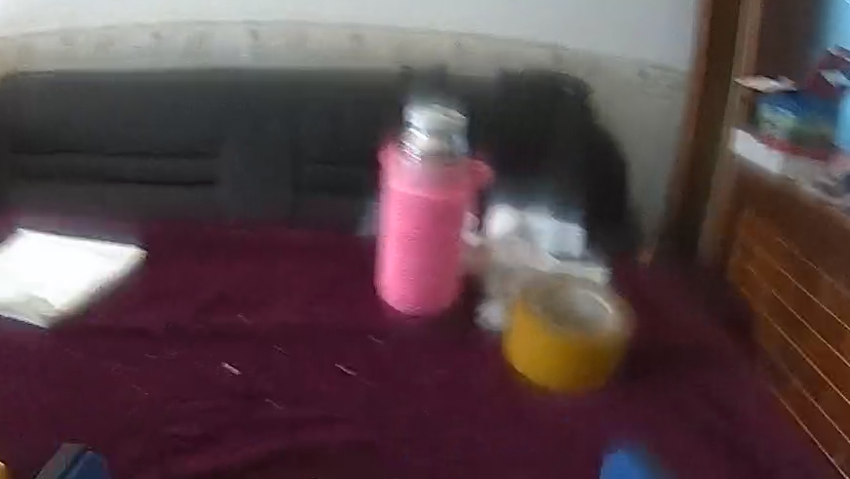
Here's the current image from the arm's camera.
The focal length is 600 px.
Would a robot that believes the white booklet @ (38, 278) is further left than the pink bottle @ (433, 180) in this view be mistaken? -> no
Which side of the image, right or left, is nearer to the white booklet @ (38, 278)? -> left
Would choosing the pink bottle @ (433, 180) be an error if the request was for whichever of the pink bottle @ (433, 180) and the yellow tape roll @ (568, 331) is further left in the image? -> no
